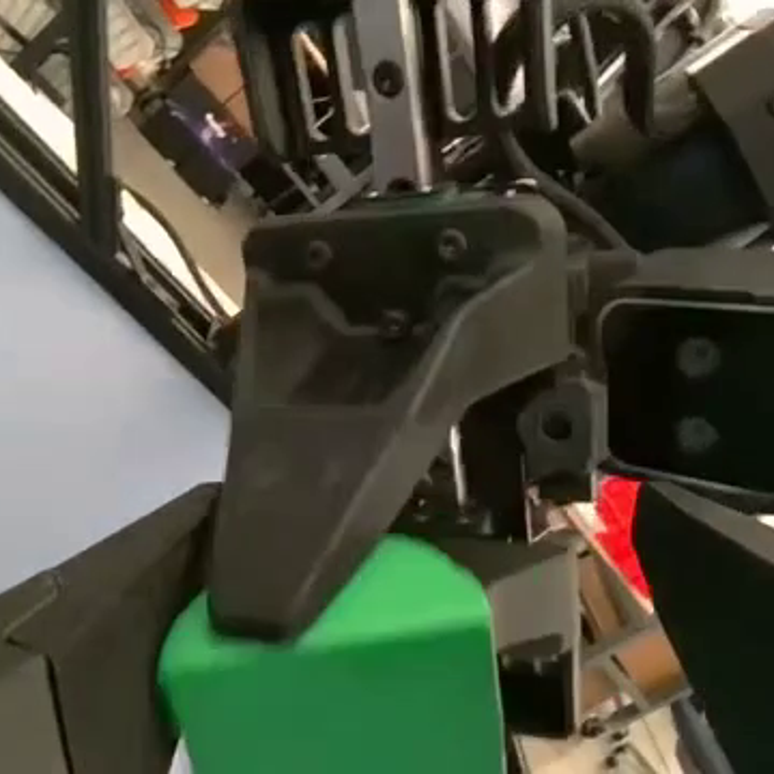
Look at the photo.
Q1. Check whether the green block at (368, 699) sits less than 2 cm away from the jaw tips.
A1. nope

